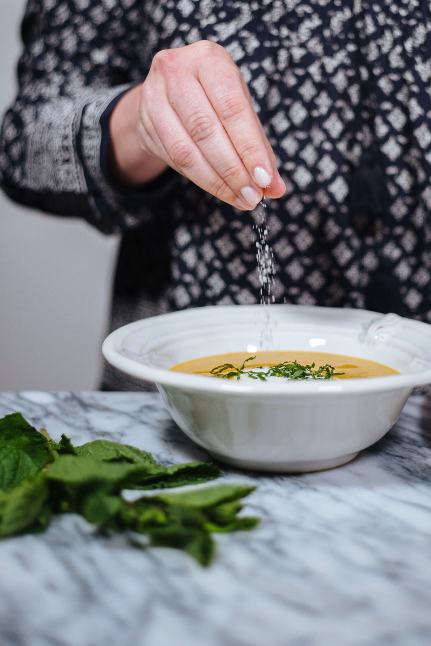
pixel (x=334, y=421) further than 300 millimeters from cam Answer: yes
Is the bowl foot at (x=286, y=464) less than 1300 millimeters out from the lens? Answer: yes
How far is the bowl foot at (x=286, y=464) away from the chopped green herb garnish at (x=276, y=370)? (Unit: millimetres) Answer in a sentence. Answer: Measured in 3D, the distance from the bowl foot at (x=286, y=464) to the chopped green herb garnish at (x=276, y=370) is 70 millimeters.
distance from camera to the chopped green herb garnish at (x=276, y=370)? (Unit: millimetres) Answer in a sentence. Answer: The scene depth at the chopped green herb garnish at (x=276, y=370) is 630 millimeters.
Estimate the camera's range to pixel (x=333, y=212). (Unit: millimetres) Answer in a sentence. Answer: The range from the camera to pixel (x=333, y=212) is 871 millimeters.
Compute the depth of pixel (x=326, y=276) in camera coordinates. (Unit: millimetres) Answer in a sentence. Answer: Pixel (x=326, y=276) has a depth from the camera of 910 millimeters.
